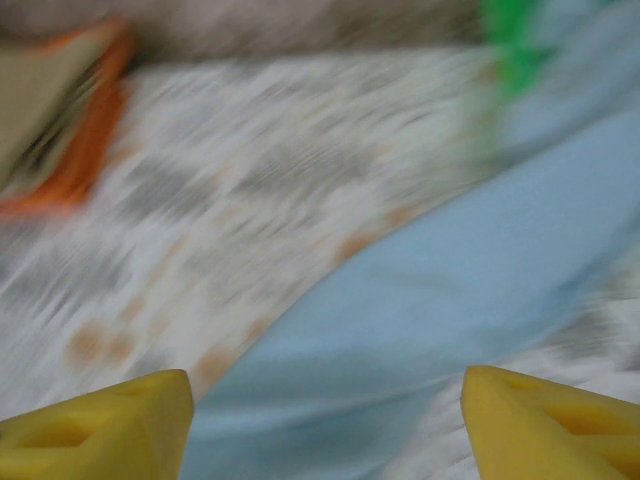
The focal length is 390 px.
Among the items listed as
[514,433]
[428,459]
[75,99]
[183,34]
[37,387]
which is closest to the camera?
[514,433]

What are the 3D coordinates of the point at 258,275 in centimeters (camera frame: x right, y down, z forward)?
(-6.4, 3.5, 38.7)

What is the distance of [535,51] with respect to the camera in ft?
1.168

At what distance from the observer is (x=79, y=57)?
45.7 centimetres

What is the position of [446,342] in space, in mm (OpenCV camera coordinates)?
(100, 83, 316)

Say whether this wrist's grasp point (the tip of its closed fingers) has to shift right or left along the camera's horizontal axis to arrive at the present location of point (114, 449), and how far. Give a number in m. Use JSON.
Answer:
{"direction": "left", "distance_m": 0.034}

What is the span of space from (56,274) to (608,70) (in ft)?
1.893

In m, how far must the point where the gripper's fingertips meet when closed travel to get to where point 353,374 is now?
0.235

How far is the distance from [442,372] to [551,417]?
269 mm

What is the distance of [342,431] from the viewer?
0.302 meters

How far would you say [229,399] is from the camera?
32.0 centimetres

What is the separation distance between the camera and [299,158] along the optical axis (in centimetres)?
43.8

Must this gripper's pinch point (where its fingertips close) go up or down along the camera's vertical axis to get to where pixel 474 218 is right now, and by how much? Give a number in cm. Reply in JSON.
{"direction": "up", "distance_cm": 5.1}

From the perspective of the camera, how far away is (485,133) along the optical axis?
406 millimetres

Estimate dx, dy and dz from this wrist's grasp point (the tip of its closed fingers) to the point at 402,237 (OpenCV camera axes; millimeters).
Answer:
(60, -37, 208)

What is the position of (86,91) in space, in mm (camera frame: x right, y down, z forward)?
(-279, -175, 455)

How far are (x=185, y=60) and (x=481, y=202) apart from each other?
1.561ft

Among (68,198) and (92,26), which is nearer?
(68,198)

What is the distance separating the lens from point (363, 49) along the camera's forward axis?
496mm

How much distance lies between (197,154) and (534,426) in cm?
46.4

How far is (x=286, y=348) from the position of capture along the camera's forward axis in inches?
12.92

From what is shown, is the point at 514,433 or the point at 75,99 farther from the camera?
the point at 75,99

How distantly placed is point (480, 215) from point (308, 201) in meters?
0.184

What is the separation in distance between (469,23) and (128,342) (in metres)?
0.525

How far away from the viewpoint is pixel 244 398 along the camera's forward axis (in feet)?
1.039

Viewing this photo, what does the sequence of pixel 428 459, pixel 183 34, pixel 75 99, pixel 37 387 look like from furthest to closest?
pixel 183 34 > pixel 75 99 > pixel 37 387 > pixel 428 459

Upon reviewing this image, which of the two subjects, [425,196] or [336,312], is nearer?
[336,312]
